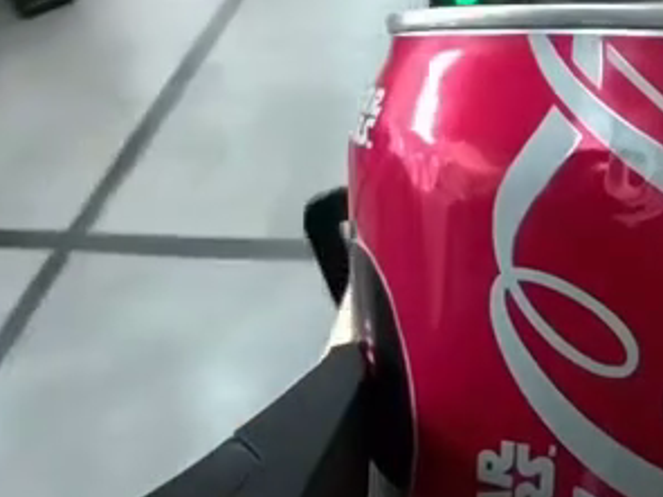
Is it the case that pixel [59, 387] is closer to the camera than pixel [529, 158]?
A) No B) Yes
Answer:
A) No
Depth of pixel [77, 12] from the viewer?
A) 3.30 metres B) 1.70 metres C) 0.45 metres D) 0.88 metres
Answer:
A) 3.30 metres
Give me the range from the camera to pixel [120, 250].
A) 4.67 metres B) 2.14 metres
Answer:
B) 2.14 metres
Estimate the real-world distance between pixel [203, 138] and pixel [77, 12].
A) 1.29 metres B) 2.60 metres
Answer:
A) 1.29 metres
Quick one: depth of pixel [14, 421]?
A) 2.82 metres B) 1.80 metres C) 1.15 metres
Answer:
B) 1.80 metres
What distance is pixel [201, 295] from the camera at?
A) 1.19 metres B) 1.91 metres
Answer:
B) 1.91 metres
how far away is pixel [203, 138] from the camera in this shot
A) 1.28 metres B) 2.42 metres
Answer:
B) 2.42 metres
